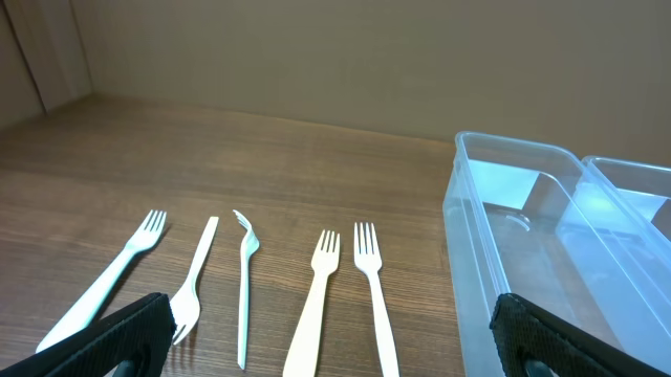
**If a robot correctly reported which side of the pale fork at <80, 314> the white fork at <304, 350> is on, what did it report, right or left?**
Right.

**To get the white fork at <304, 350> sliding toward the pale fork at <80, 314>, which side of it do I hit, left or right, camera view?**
Right.

